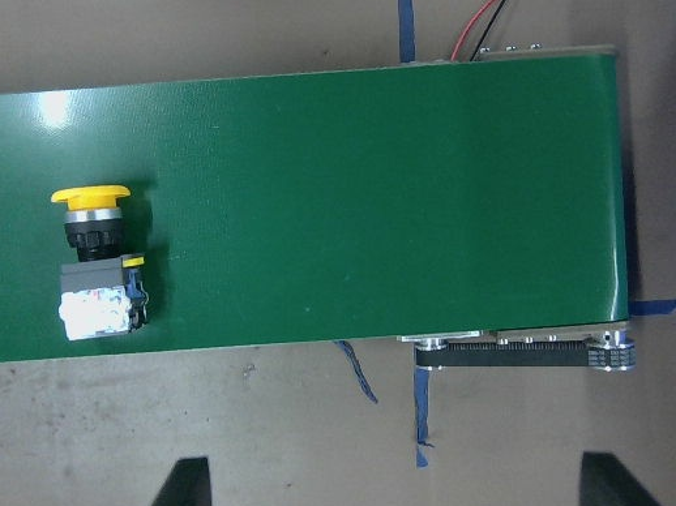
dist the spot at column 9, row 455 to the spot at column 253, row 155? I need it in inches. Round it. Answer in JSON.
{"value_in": 11}
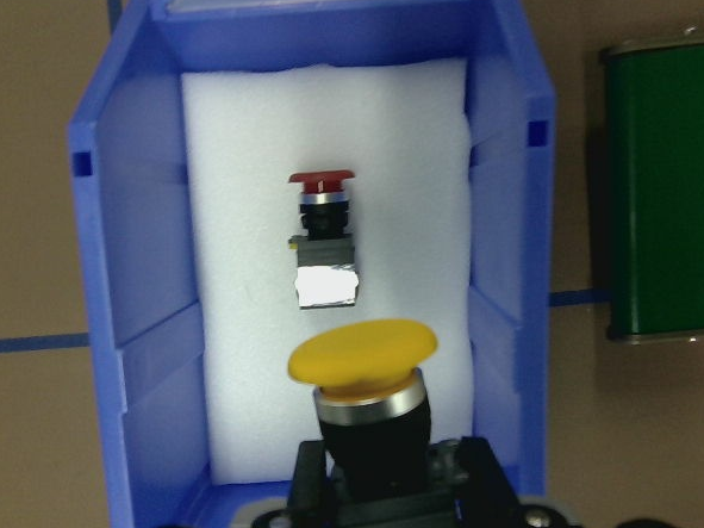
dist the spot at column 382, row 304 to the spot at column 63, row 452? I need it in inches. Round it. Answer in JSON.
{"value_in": 10}
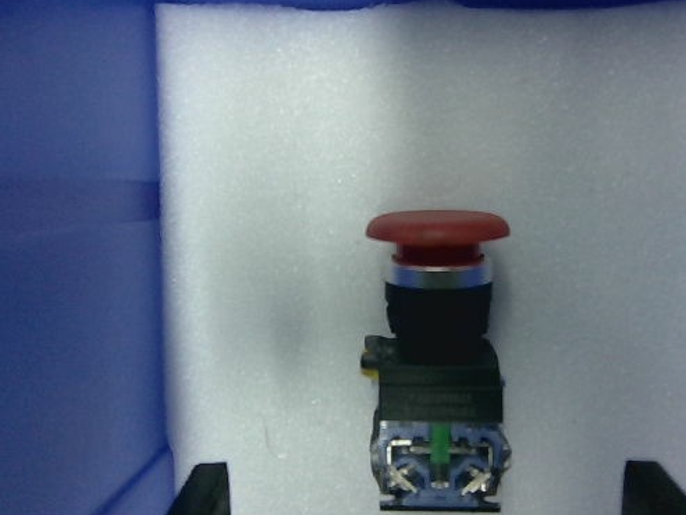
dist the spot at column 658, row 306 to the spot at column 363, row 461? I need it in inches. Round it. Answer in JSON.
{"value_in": 4}
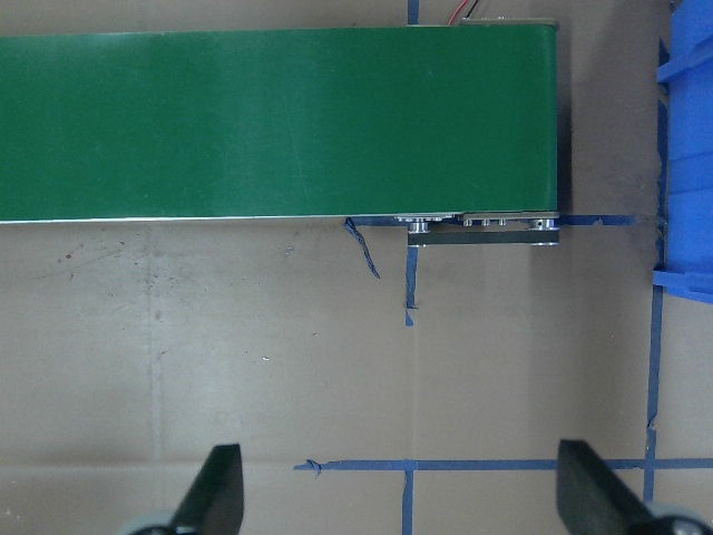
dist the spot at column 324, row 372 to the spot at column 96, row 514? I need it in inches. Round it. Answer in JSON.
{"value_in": 11}
